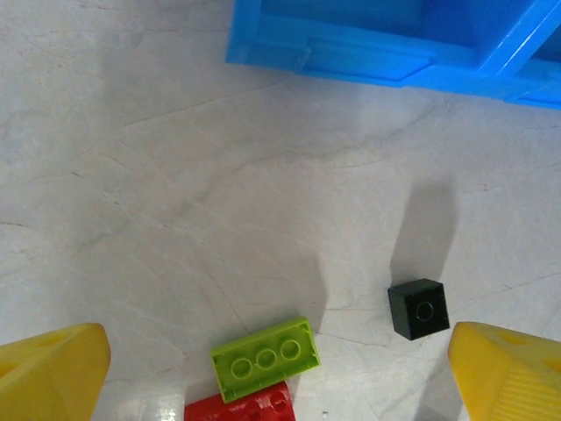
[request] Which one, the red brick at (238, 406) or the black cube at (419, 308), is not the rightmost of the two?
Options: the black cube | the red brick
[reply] the red brick
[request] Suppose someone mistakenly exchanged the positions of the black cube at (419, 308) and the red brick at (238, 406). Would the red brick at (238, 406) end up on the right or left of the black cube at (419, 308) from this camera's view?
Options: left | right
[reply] right
